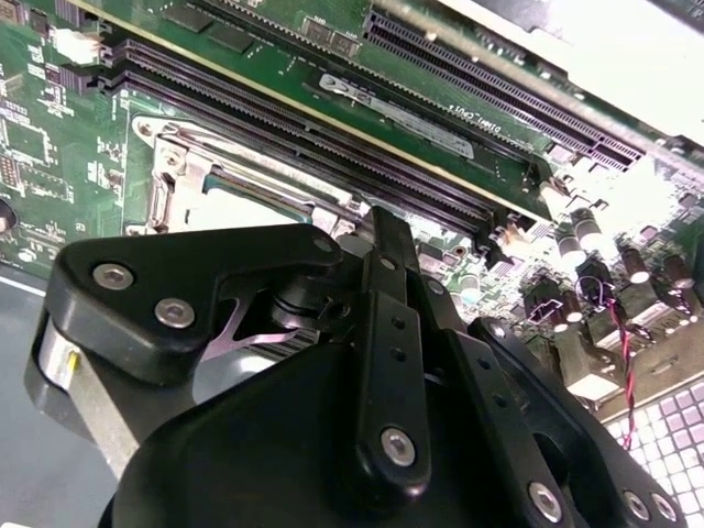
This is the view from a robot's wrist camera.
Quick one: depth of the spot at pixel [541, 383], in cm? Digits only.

10.7

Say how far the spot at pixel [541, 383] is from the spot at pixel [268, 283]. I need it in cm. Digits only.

7.1

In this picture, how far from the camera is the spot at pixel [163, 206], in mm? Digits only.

174

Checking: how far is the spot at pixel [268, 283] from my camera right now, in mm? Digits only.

103

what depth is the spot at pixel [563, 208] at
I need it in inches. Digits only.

6.1

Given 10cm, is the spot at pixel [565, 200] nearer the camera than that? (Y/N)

N

